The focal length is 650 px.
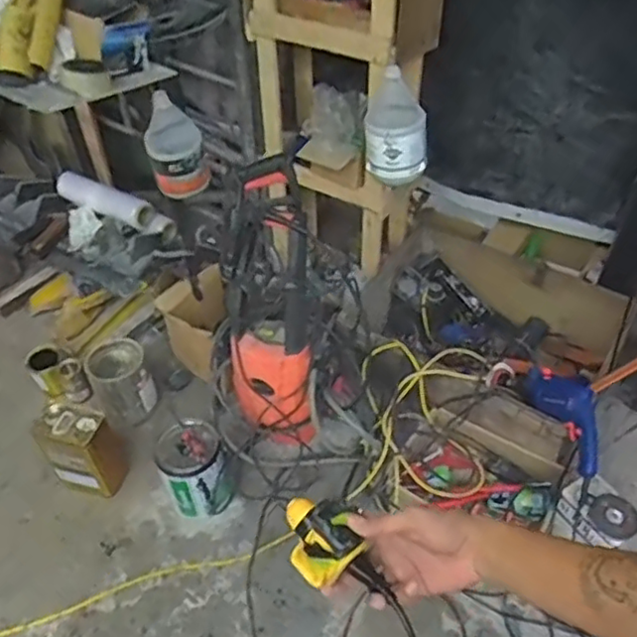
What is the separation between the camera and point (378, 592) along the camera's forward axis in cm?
59.3

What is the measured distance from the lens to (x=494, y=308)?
2.076 metres

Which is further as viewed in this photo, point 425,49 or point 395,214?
point 395,214

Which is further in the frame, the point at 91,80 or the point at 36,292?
the point at 36,292

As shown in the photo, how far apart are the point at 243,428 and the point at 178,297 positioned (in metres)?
0.484

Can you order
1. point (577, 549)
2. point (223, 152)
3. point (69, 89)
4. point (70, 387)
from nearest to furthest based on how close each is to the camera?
point (577, 549) < point (69, 89) < point (70, 387) < point (223, 152)

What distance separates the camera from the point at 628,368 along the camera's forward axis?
1.436 metres

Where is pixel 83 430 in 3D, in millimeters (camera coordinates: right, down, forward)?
(-586, 279, 1615)

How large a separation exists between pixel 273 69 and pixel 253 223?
1.888ft

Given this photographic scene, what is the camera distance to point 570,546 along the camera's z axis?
1.735 ft

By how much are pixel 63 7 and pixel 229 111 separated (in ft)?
2.729

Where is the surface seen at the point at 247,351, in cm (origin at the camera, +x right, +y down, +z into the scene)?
(-18.0, 8.4, 164.4)

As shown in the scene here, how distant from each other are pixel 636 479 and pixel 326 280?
1.075 meters

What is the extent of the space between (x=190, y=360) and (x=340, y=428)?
52.4 centimetres

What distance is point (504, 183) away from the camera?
1901mm

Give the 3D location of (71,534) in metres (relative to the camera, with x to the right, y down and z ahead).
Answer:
(-0.636, 0.557, 1.668)

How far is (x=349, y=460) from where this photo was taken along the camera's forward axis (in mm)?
1752

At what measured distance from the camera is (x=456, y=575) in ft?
1.989

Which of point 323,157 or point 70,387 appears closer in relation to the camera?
point 323,157

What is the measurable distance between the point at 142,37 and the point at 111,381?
0.920 meters

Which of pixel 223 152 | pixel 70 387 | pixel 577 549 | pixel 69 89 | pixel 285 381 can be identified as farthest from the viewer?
pixel 223 152

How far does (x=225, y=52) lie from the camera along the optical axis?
85.11 inches

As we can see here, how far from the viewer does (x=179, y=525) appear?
1.667m
